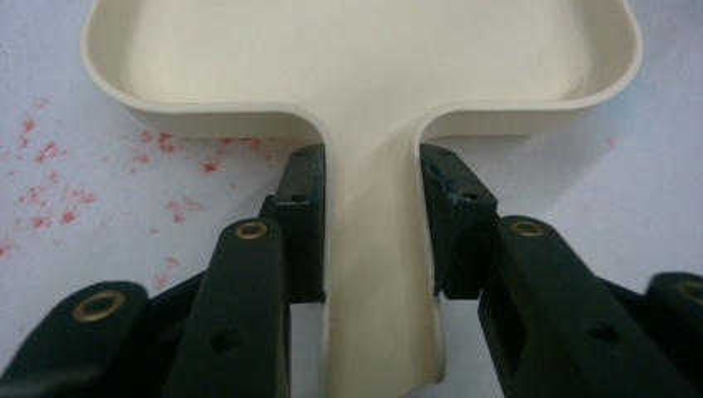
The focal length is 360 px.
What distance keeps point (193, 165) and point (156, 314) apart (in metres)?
0.08

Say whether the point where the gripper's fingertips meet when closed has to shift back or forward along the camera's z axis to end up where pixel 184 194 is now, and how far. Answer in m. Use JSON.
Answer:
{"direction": "forward", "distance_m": 0.021}

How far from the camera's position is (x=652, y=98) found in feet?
0.46

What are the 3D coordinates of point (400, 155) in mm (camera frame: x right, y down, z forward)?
(14, -13, 107)

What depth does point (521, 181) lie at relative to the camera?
13.1cm

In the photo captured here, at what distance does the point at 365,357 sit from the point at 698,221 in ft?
0.43

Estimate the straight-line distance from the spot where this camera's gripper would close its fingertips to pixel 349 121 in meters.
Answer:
0.02

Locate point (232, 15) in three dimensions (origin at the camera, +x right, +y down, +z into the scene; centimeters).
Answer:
(-4.2, -6.5, 12.7)

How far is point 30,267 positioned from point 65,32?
3.68 inches

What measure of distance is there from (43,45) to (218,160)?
0.288ft

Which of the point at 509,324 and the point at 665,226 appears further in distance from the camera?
the point at 665,226

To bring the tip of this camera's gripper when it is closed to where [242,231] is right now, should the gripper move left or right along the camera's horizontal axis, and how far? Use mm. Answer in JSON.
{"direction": "left", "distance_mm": 26}

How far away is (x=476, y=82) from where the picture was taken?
0.381 ft

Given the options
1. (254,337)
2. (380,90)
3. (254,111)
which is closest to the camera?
(254,337)

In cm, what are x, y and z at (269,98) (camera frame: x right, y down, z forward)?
(-2.6, -3.2, 11.5)

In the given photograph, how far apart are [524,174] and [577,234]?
0.03 m

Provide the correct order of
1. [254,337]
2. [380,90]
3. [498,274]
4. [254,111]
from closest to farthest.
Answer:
[254,337] < [498,274] < [254,111] < [380,90]

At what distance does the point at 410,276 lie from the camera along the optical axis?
97 millimetres

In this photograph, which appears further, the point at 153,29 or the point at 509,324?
the point at 153,29

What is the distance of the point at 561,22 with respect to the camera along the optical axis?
0.403 ft

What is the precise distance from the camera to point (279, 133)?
0.11 m

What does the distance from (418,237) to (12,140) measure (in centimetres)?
15.3

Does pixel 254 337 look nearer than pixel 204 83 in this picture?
Yes

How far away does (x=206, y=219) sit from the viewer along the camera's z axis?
0.417 ft

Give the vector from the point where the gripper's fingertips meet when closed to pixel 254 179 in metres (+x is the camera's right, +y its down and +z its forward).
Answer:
(-0.040, -0.002, 0.023)

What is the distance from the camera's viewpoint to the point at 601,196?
130mm

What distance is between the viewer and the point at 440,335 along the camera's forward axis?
8.9cm
